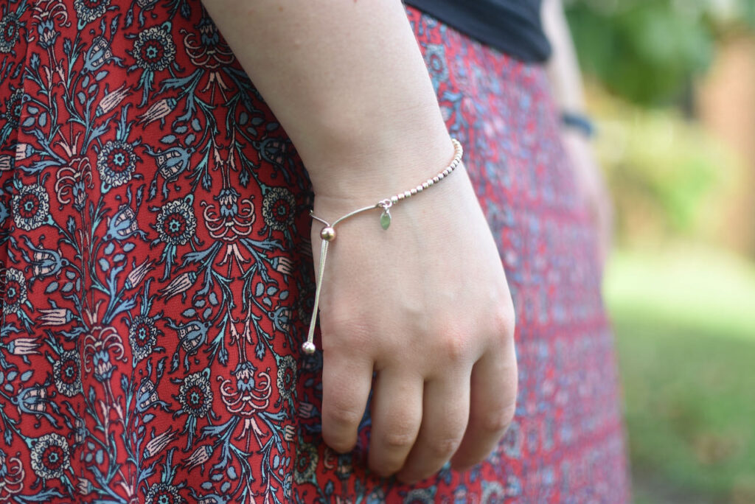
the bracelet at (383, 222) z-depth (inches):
15.4
